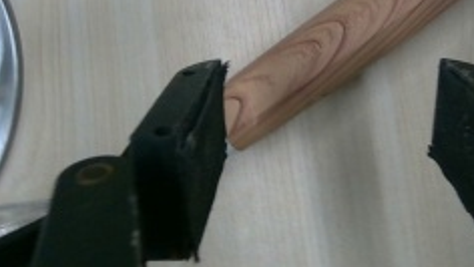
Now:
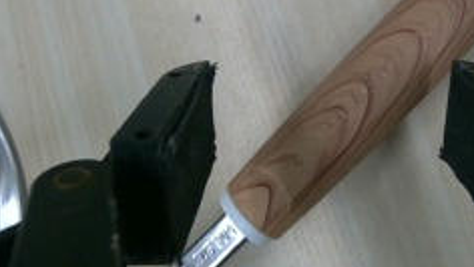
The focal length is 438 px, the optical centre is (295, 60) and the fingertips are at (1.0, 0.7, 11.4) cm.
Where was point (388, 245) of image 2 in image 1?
[337, 182]
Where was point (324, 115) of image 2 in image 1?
[301, 46]
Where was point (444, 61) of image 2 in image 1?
[415, 18]
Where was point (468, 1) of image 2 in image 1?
out of view
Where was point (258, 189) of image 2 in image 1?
[231, 101]
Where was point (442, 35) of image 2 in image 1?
out of view
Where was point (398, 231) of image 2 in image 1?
[349, 171]
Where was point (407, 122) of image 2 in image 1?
[372, 68]
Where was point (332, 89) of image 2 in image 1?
[312, 26]
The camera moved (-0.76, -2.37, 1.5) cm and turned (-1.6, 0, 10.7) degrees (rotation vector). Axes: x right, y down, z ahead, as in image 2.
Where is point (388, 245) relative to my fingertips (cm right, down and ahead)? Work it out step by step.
Match in image 1: (337, 182)
Lens distortion: small
With the camera's turn undone = (337, 182) rotated by (1.6, 0, -10.7) degrees = (357, 159)
Parallax in y = 159 - 245 = -86 px
Pixels from centre = 159 - 60 = 99 px
Depth = (focal length × move down - pixels from centre × move ahead) / parallax = (438 × (-2.37) - 99 × 1.5) / (-86) = (-1038.06 - 148.5) / (-86) = -1186.56 / (-86) = 13.8 cm
Right of the camera = (x - centre x) × depth / focal length = (388 - 295) × 13.8 / 438 = 2.9 cm
Down from the camera = (y - centre y) × depth / focal length = (245 - 60) × 13.8 / 438 = 5.8 cm
From the fingertips = (right, down, depth) - fingertips = (2.9, 5.8, 13.8) - (1.0, 0.7, 11.4) = (1.9, 5.1, 2.4) cm
Would closing now pinch that exact spot? no
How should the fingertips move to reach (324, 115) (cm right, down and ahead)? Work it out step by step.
Match in image 1: (301, 46)
Lens distortion: small
With the camera's turn undone = (301, 46) rotated by (1.6, 0, -10.7) degrees = (297, 33)
Parallax in y = 33 - 115 = -82 px
Pixels from centre = 33 - 60 = -27 px
Depth = (focal length × move down - pixels from centre × move ahead) / parallax = (438 × (-2.37) - (-27) × 1.5) / (-82) = (-1038.06 - (-40.5)) / (-82) = -997.56 / (-82) = 12.2 cm
Right of the camera = (x - centre x) × depth / focal length = (324 - 295) × 12.2 / 438 = 0.8 cm
Down from the camera = (y - centre y) × depth / focal length = (115 - 60) × 12.2 / 438 = 1.5 cm
From the fingertips = (right, down, depth) - fingertips = (0.8, 1.5, 12.2) - (1.0, 0.7, 11.4) = (-0.2, 0.8, 0.8) cm
Would closing now pinch that exact spot? maybe
